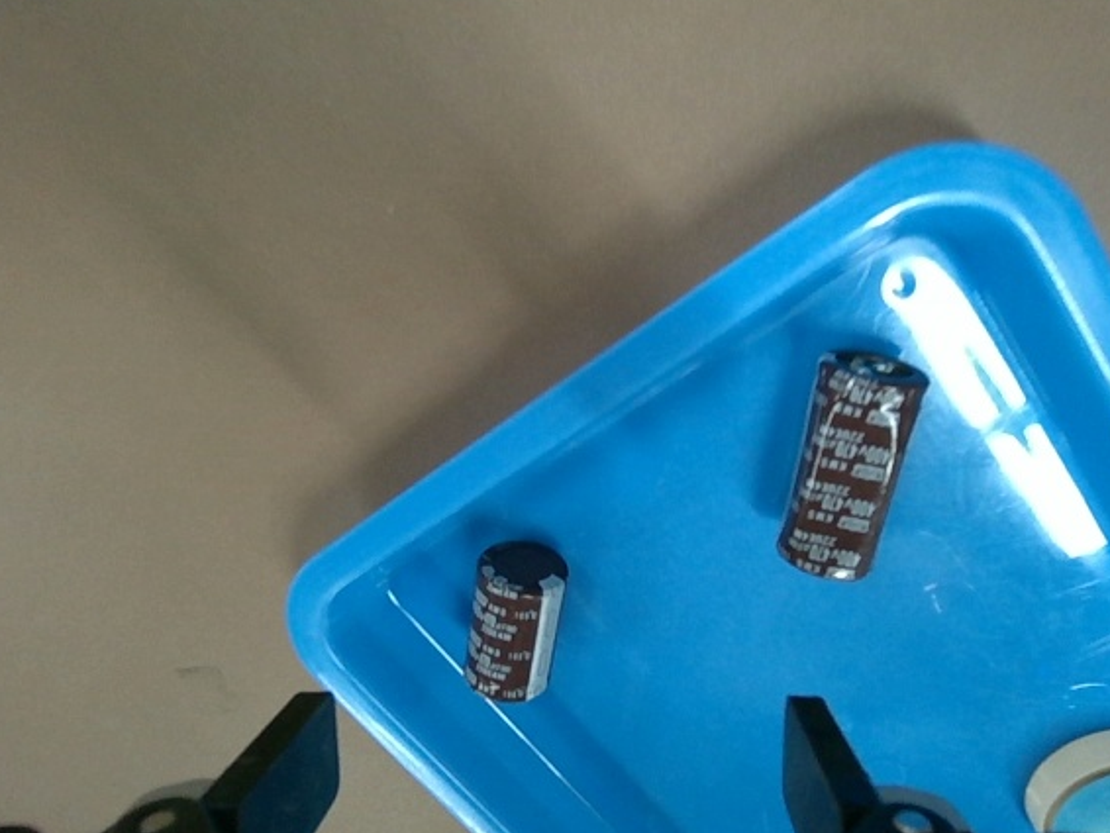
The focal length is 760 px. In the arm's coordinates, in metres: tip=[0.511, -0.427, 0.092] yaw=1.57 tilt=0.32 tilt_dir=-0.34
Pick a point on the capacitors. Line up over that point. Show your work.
Capacitors: at (514, 620)
Where the gripper would land: (608, 525)
Error right in the image: about -0.026 m
Error up in the image: about -0.018 m
Image right, in the arm's axes = (cos(yaw), sin(yaw)) = (cos(1.57), sin(1.57)) = (0.001, 1.000)
Image up, in the arm's axes = (-sin(yaw), cos(yaw)) = (-1.000, 0.001)
Move = error right * image right + error up * image up = -0.026 * (0.001, 1.000) + (-0.018) * (-1.000, 0.001) = (0.018, -0.026) m
New position = tip + move = (0.511, -0.427) + (0.018, -0.026) = (0.529, -0.453) m
Distance to move = sqrt(0.018^2 + (-0.026)^2) = 0.032 m
Already lined up (within 0.02 m)? 0.032 >= 0.02, so no
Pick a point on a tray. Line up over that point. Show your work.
Tray: at (659, 500)
Where the gripper would land: (608, 525)
Error right in the image: about 0.017 m
Error up in the image: about 0.010 m
Image right, in the arm's axes = (cos(yaw), sin(yaw)) = (cos(1.57), sin(1.57)) = (0.001, 1.000)
Image up, in the arm's axes = (-sin(yaw), cos(yaw)) = (-1.000, 0.001)
Move = error right * image right + error up * image up = 0.017 * (0.001, 1.000) + 0.010 * (-1.000, 0.001) = (-0.010, 0.017) m
New position = tip + move = (0.511, -0.427) + (-0.010, 0.017) = (0.501, -0.410) m
Distance to move = sqrt((-0.010)^2 + 0.017^2) = 0.01972 m
Already lined up (within 0.02 m)? 0.01972 < 0.02, so yes
